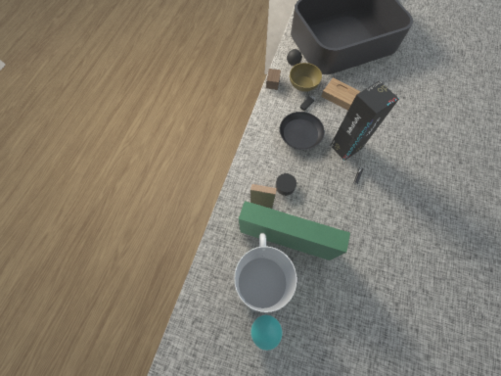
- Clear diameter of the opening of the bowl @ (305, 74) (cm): 8
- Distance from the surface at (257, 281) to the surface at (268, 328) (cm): 10
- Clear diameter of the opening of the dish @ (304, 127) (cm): 11
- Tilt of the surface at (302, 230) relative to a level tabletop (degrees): 0
